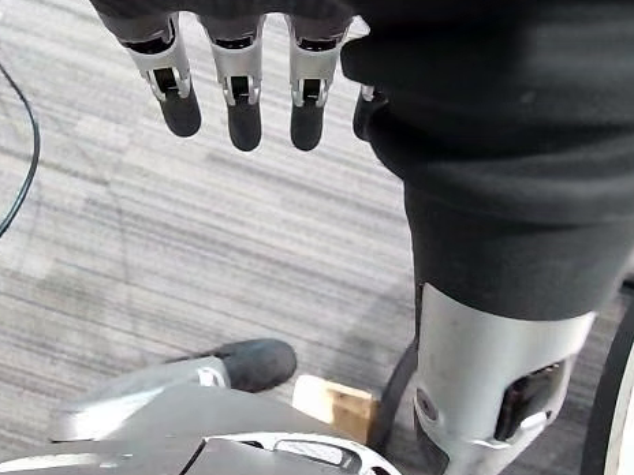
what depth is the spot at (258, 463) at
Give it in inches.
Depth: 4.1 in.
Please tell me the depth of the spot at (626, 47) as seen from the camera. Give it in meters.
The camera is 0.047 m from the spot at (626, 47).
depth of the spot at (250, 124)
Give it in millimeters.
Close to 191 mm.
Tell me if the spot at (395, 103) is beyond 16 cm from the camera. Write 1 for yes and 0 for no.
0
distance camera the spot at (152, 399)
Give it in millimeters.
Somewhere near 231 mm.
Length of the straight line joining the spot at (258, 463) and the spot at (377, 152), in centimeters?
Estimated: 8.3 cm.
